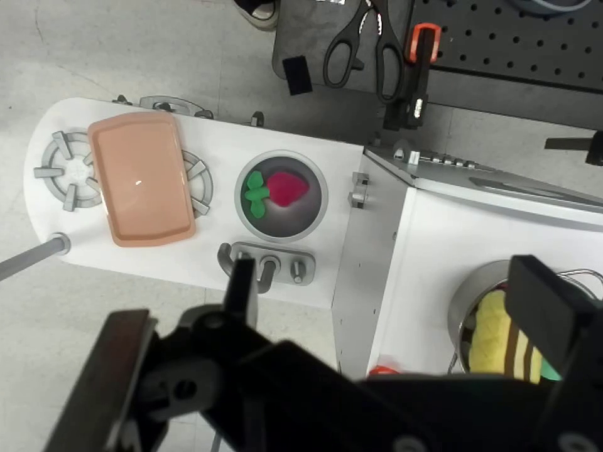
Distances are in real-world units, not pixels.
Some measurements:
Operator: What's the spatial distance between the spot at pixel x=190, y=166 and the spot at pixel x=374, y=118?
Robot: roughly 601 millimetres
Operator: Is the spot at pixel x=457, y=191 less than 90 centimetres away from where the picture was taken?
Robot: yes
